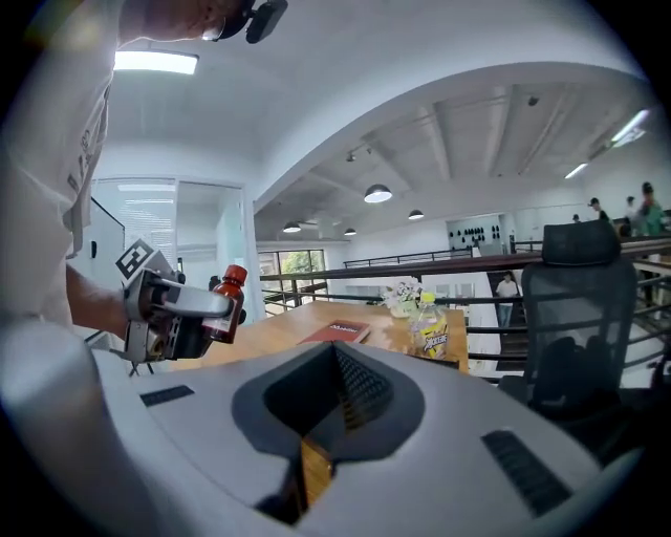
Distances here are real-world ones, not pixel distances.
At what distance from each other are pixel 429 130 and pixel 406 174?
183.1 cm

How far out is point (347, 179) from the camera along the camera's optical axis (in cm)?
448.8

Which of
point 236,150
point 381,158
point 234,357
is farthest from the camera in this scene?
point 381,158

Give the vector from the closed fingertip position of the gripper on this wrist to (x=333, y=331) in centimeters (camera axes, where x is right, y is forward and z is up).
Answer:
(0.0, 47.9, -20.2)

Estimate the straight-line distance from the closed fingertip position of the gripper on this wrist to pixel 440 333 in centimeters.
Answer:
34.3

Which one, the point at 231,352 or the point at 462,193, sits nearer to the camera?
the point at 231,352

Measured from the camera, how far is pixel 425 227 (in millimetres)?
5912

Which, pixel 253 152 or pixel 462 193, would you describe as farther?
pixel 462 193

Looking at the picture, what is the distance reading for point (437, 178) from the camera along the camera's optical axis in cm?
451.3

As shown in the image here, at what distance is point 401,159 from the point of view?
3692mm

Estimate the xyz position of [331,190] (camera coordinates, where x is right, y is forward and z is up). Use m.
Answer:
(-0.127, 4.723, 2.380)

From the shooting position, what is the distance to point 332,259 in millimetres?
7366

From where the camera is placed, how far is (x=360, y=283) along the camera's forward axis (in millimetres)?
6906

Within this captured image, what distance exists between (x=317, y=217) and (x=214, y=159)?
4146 millimetres

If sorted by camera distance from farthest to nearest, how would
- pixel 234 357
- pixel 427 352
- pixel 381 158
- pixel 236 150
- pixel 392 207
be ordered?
pixel 392 207, pixel 381 158, pixel 236 150, pixel 234 357, pixel 427 352

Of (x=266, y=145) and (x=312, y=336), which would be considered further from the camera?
(x=266, y=145)

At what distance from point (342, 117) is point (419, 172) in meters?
4.41

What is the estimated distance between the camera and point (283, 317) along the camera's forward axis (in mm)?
922

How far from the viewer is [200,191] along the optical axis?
1.78m

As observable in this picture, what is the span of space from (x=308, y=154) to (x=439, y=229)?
6.16 m

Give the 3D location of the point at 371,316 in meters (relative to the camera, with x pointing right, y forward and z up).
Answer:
(0.184, 0.785, -0.259)

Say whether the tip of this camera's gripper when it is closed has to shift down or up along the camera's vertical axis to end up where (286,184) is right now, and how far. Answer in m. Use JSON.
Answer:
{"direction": "up", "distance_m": 1.129}

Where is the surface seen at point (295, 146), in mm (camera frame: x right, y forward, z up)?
(-468, 1548, 1378)

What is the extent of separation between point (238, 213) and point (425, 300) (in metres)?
2.63

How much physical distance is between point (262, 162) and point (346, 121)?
5.560ft

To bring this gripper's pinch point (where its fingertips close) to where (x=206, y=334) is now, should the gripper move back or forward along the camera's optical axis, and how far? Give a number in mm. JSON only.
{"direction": "forward", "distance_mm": 40}

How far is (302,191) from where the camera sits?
4.56m
